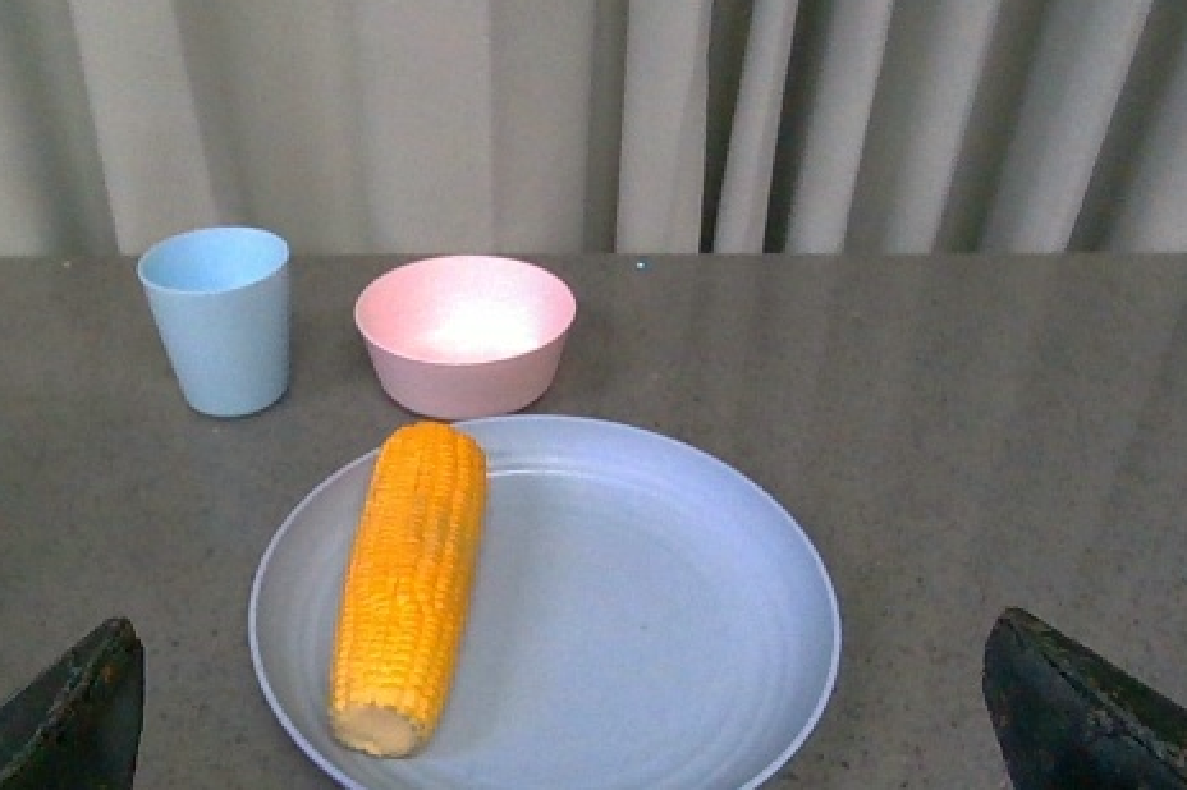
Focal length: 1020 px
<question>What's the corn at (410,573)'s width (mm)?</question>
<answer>Measured across, the corn at (410,573) comes to 46mm.</answer>
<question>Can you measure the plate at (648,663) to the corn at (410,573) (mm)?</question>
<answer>The distance of the plate at (648,663) from the corn at (410,573) is about 100mm.</answer>
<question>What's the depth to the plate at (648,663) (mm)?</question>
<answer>The distance between the camera and the plate at (648,663) comes out to 396mm.</answer>
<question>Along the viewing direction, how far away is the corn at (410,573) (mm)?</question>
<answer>The distance between the camera and the corn at (410,573) comes out to 380mm.</answer>
